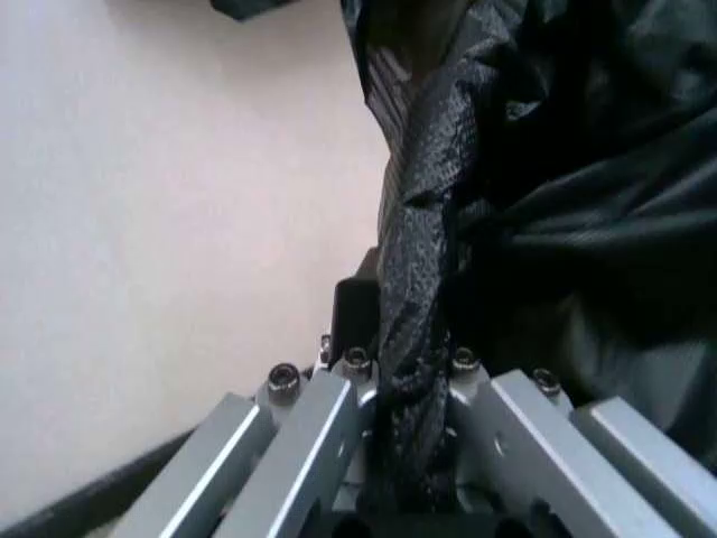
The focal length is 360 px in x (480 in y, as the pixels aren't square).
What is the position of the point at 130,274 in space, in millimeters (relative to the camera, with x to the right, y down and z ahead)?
(-224, -1, 351)

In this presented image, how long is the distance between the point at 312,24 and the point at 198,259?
21.0cm

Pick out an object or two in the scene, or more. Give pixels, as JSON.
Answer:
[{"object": "bag", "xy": [418, 281]}]

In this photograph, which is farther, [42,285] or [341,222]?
[341,222]

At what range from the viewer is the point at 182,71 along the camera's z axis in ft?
1.012

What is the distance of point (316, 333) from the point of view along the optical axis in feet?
1.597

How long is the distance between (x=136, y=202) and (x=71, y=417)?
196 millimetres

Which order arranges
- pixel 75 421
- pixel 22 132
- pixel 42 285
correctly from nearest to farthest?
pixel 22 132 < pixel 42 285 < pixel 75 421

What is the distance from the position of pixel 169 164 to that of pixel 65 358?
0.593 ft

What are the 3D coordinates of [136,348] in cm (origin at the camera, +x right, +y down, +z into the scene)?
(-23.7, 5.8, 38.1)

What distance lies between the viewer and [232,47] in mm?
319

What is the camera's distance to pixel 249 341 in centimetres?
44.2

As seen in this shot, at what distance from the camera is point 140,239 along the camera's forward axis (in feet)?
1.127

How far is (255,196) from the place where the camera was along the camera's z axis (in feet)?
1.245

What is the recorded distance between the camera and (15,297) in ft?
1.031

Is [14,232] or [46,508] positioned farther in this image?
[46,508]

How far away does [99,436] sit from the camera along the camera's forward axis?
0.398 meters

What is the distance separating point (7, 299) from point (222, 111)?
0.737 ft
